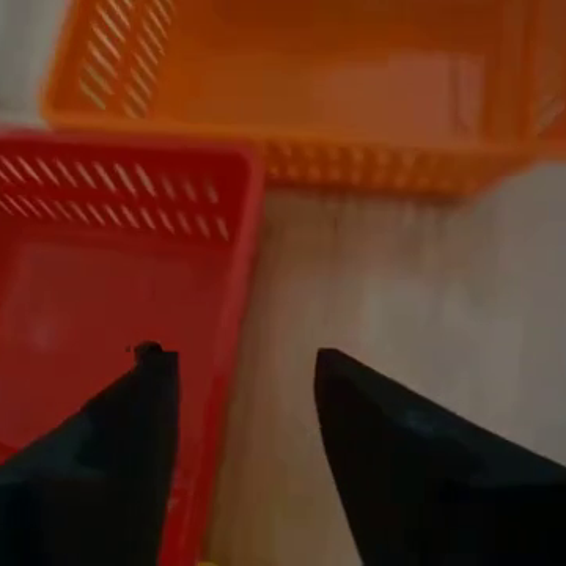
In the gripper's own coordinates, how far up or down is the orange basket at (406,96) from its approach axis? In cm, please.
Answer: Up 5.8 cm.
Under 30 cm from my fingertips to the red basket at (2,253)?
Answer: Yep.
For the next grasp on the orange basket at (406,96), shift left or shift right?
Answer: Right.
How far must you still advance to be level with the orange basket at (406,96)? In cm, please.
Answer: Roughly 11.7 cm.
